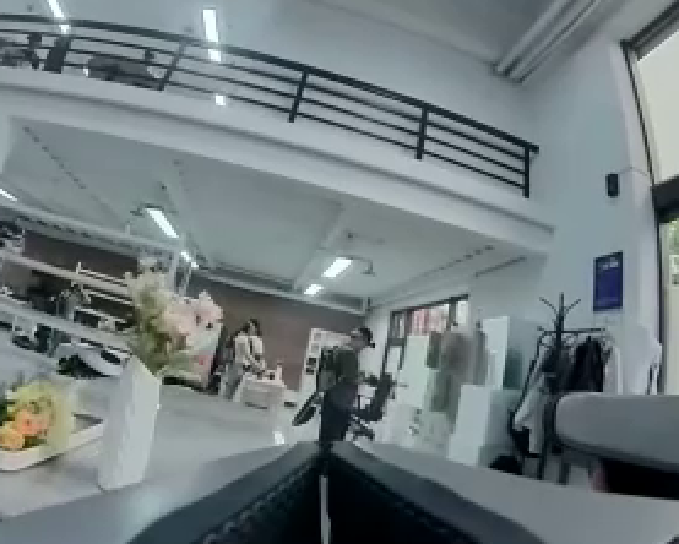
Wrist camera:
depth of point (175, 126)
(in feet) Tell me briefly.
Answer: In camera coordinates, point (175, 126) has a depth of 9.1 ft.
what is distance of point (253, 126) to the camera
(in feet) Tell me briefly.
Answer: From the viewpoint of this photo, point (253, 126) is 9.3 ft away.
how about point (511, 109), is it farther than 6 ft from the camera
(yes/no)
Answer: Yes
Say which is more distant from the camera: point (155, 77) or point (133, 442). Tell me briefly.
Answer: Of point (155, 77) and point (133, 442), the one with the larger depth is point (155, 77).
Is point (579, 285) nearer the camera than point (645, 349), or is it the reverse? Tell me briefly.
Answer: Point (579, 285) and point (645, 349) differ in depth, and the closer of them is point (645, 349).
